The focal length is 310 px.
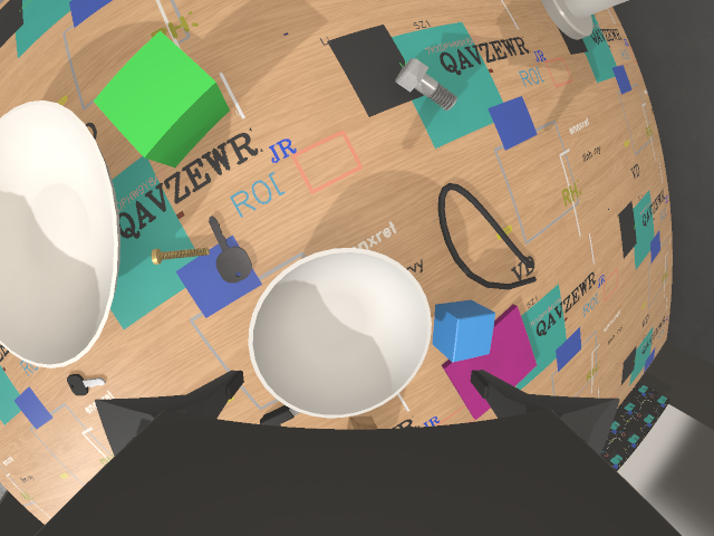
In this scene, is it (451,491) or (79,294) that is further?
(79,294)

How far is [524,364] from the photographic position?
0.31m

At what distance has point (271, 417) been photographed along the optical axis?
0.24m

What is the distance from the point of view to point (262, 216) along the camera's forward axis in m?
0.21

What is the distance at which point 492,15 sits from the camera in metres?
0.22

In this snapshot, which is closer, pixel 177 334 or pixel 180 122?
pixel 180 122

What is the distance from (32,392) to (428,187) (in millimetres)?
451

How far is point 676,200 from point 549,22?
0.43 meters

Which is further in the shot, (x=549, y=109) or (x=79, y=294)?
(x=549, y=109)

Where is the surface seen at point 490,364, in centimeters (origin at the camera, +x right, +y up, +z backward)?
(13.8, -10.0, -29.0)

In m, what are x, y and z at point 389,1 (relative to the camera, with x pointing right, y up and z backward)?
(0.029, 0.230, -0.198)

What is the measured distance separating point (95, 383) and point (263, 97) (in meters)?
0.28

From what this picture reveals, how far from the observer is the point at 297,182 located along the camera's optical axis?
21.5 cm

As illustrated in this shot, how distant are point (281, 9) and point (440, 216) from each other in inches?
8.49

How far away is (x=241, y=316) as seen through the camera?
0.735 ft

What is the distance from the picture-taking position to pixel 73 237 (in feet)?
0.56

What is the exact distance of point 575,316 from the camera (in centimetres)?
32.7
